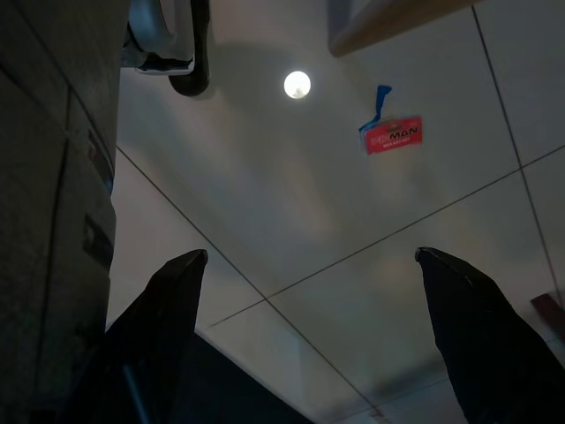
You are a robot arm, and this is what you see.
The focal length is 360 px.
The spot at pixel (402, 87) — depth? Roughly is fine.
55 cm
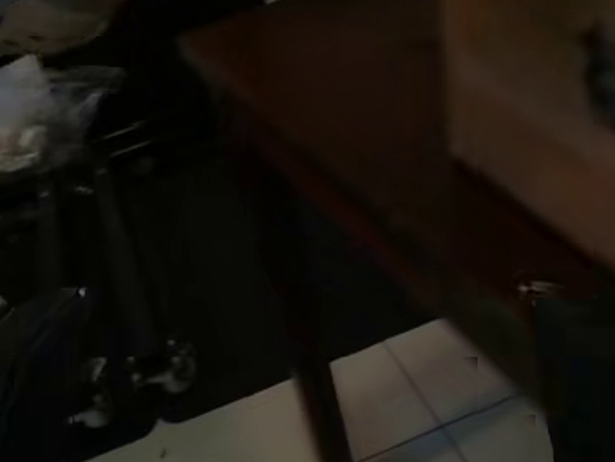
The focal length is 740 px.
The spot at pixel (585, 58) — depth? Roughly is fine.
25 cm
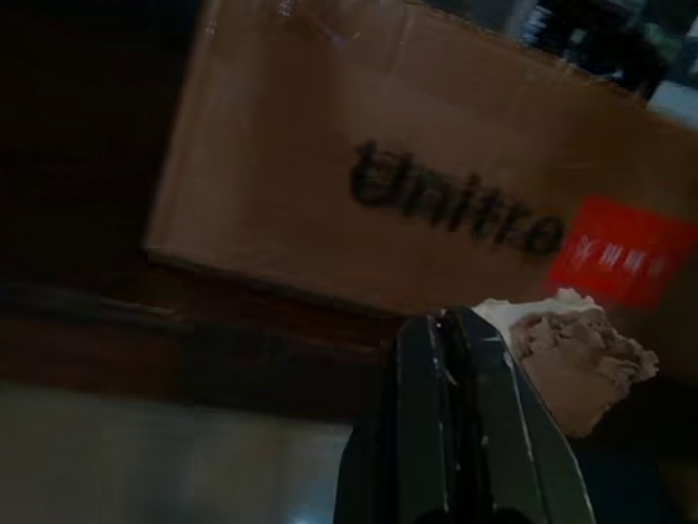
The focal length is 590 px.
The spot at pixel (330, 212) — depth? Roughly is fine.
32 cm
